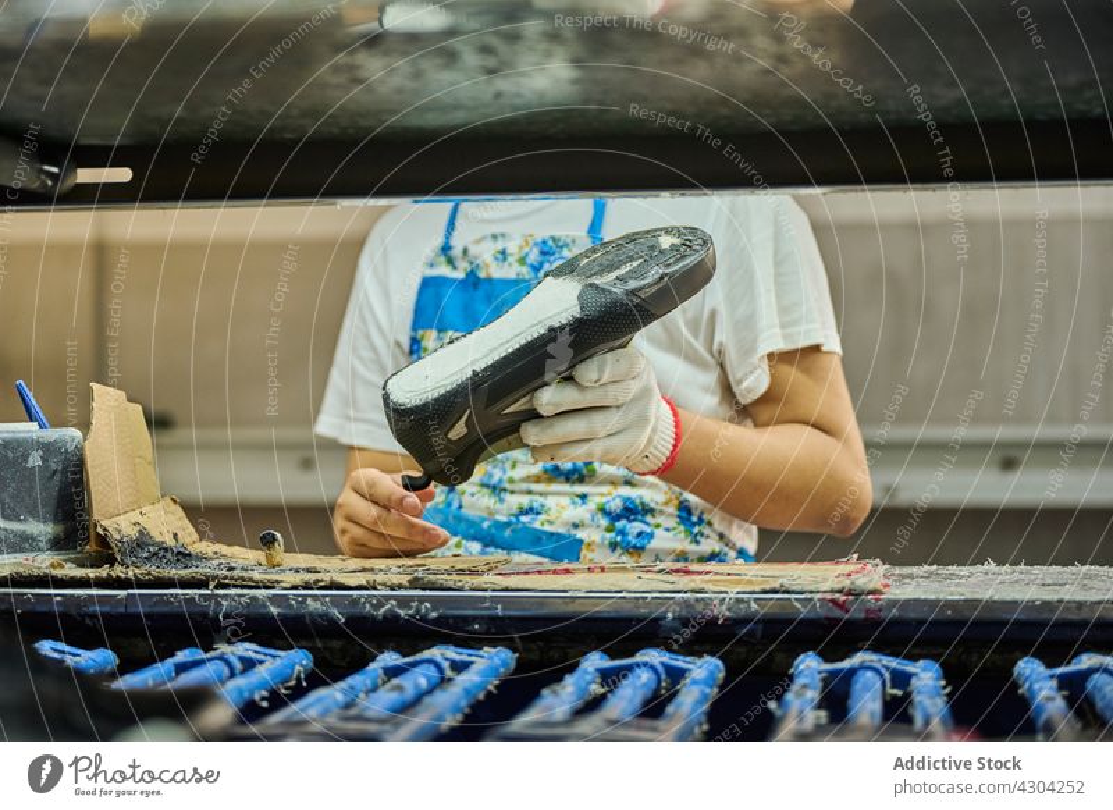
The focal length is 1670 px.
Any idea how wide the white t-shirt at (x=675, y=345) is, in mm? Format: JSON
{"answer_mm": 508}
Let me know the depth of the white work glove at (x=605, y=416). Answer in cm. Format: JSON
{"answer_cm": 147.5}
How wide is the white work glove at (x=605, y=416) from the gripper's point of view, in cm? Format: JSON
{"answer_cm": 9.6}
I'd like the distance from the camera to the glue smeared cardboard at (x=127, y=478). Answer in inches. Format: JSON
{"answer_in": 58.3}
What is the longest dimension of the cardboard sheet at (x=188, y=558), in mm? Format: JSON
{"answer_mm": 732}
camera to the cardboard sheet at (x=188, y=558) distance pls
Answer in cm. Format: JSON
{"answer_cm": 141.6}
